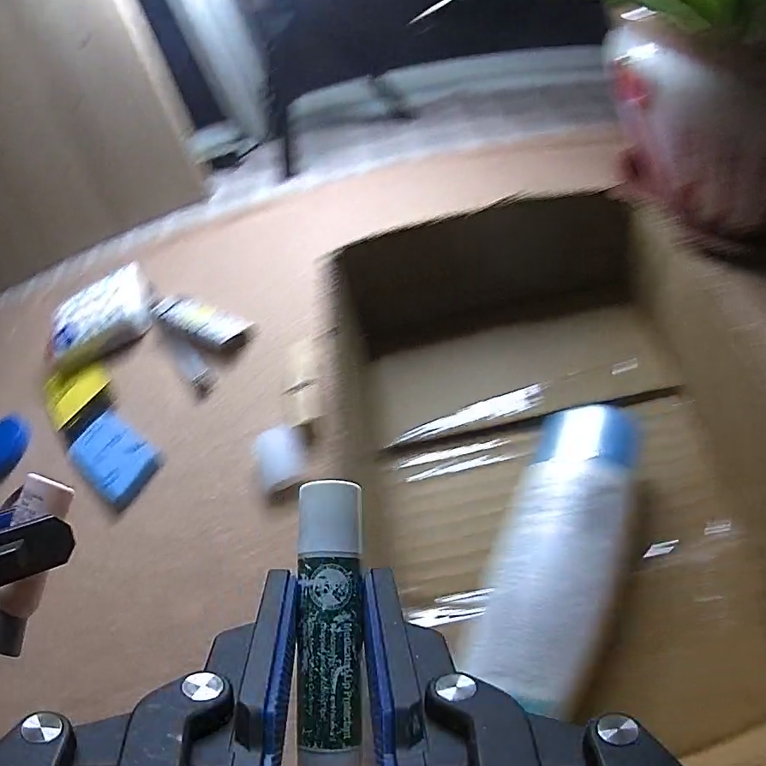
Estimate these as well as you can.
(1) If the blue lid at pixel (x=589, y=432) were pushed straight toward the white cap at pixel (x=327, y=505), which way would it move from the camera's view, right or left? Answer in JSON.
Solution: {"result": "left"}
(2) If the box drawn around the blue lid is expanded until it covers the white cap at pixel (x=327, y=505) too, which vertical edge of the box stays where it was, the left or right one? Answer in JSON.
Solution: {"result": "right"}
